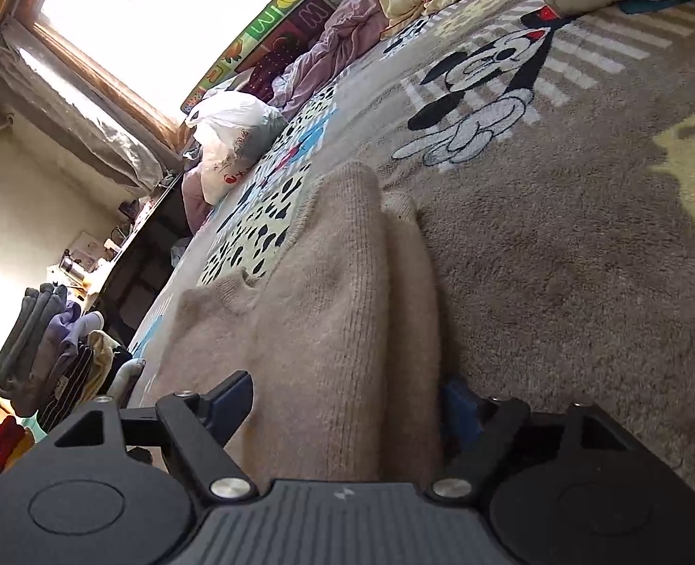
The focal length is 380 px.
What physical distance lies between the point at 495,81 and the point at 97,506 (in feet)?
1.12

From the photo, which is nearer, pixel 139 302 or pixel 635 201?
pixel 635 201

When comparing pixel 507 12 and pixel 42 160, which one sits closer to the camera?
pixel 507 12

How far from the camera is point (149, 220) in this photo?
1.63 m

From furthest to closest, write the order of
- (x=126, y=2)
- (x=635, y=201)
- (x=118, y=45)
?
(x=118, y=45)
(x=126, y=2)
(x=635, y=201)

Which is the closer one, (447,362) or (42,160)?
(447,362)

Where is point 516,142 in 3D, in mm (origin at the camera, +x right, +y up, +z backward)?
(102, 85, -201)

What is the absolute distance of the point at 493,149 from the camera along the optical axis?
0.21 m

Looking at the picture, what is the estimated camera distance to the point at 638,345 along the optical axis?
0.09 m

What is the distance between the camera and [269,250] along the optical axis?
1.335 ft

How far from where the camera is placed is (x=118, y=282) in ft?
6.05

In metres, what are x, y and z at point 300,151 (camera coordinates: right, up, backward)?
(-0.082, 0.233, -0.638)

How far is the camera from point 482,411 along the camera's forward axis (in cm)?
8.8

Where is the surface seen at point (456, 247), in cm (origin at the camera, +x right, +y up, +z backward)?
(5.5, 1.8, -18.3)

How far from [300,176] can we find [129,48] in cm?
178.2

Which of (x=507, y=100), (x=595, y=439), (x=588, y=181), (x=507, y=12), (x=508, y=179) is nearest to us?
(x=595, y=439)

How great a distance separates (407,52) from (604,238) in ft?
1.91

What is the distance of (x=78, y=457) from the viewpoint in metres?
0.05

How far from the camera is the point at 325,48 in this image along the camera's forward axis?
106.2cm

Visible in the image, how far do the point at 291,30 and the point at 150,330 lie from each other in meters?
1.34

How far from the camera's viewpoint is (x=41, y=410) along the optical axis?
0.48 metres

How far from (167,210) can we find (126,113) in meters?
0.63

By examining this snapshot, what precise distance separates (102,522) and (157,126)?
2094 millimetres
